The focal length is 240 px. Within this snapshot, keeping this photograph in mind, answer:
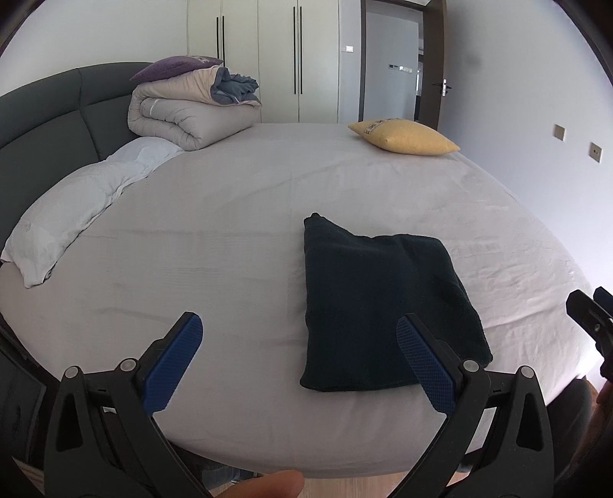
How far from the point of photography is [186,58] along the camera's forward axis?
2.522ft

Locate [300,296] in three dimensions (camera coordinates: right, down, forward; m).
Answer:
(-0.002, 0.068, 0.313)

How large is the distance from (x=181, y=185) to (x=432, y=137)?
97.6 cm

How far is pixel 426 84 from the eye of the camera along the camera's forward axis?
7.263ft

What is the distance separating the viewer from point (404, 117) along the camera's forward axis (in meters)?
2.993

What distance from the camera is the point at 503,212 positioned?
0.491 m

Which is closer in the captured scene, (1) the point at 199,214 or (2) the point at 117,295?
(2) the point at 117,295

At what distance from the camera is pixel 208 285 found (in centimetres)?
32.9

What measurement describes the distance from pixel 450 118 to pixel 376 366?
3.025 metres

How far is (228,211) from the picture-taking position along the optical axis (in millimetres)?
502

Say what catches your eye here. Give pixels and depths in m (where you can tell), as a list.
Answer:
- pale grey sheet [249,215]: 0.488 m
- yellow cushion [406,138]: 0.807 m
- rolled beige quilt [192,115]: 0.868 m
- rectangle [379,303]

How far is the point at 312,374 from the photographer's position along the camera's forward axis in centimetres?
21.3

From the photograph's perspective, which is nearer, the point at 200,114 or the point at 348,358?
the point at 348,358

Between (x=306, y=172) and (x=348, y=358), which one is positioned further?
(x=306, y=172)

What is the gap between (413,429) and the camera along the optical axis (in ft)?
0.522

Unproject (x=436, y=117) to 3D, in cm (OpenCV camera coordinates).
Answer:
(163.2, -156.0, 222.5)

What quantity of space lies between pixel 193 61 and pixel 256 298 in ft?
3.804

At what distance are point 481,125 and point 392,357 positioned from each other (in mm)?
2581
